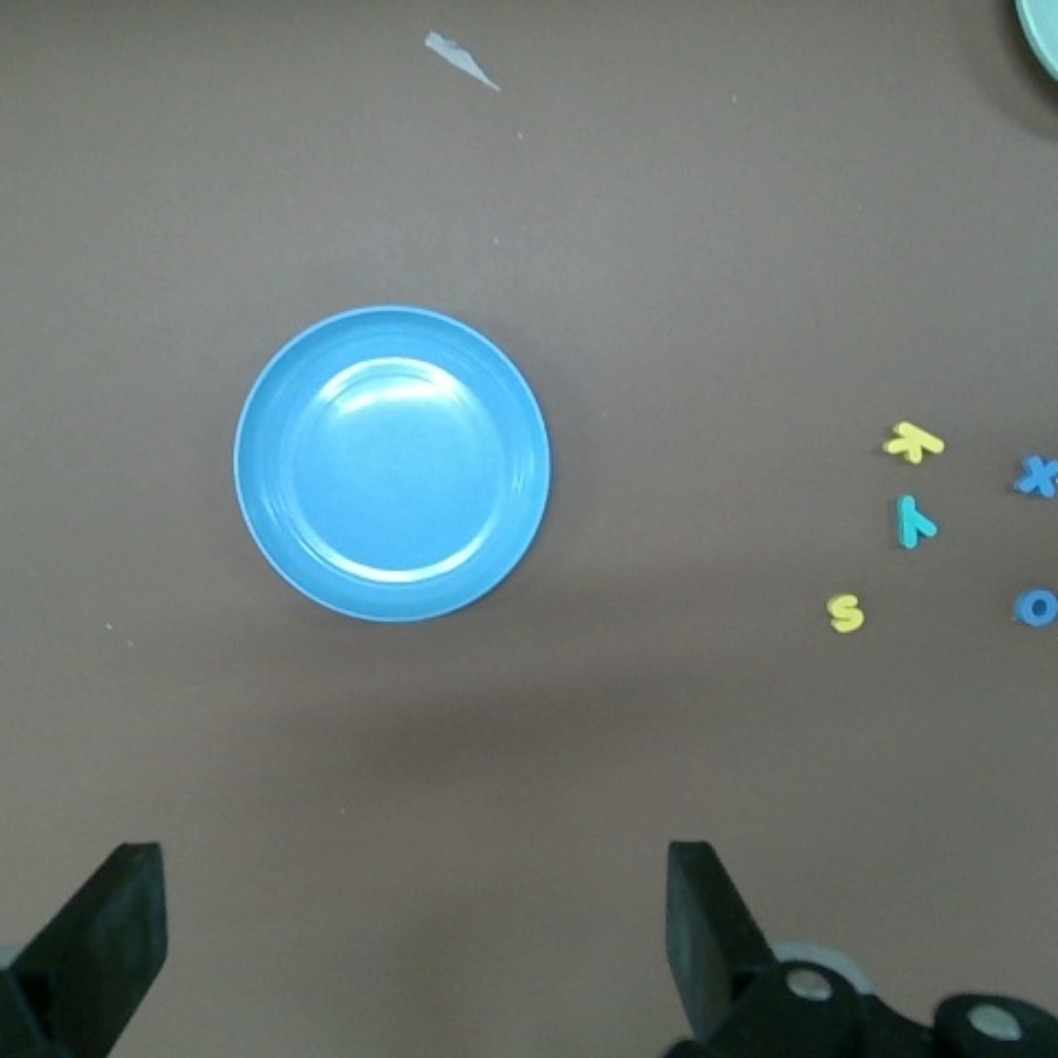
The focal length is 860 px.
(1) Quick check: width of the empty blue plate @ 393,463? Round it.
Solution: Approx. 0.20 m
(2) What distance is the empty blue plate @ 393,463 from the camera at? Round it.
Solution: Approx. 0.55 m
